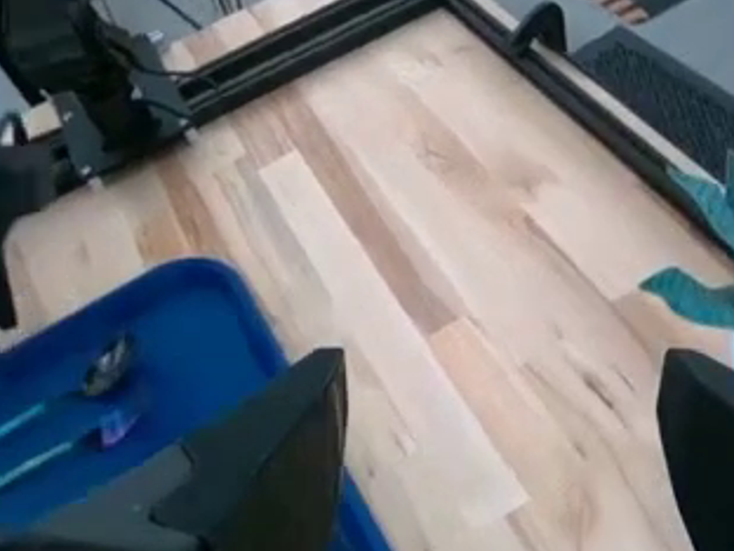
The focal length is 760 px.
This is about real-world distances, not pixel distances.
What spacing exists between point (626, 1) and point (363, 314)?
207.3 centimetres

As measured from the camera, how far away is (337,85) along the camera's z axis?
2.703 feet

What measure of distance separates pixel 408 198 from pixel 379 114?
0.130 m

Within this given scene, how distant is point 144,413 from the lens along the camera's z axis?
0.617m

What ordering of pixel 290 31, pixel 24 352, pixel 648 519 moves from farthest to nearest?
pixel 290 31, pixel 24 352, pixel 648 519

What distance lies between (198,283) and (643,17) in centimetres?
200.7

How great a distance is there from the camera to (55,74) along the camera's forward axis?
0.719 meters

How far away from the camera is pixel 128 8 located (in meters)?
2.702

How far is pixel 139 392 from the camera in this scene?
63.1cm

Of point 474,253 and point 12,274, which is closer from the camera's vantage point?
point 474,253

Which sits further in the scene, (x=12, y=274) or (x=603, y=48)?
(x=603, y=48)

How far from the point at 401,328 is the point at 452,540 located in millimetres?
172

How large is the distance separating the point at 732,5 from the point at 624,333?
2044 mm

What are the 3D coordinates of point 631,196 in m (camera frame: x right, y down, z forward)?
(0.222, -0.066, 0.624)

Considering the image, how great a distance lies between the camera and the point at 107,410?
2.059 ft

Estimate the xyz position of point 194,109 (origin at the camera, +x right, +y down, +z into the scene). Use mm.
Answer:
(-182, -178, 836)

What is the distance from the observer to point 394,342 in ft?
1.957

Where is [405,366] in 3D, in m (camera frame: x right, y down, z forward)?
(0.031, 0.068, 0.581)

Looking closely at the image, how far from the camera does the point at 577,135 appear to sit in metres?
0.685

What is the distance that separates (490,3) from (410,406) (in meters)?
0.486

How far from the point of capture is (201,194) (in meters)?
0.768

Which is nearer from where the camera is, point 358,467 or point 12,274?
point 358,467

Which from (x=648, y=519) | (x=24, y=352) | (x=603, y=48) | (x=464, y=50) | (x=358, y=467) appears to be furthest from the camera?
(x=603, y=48)
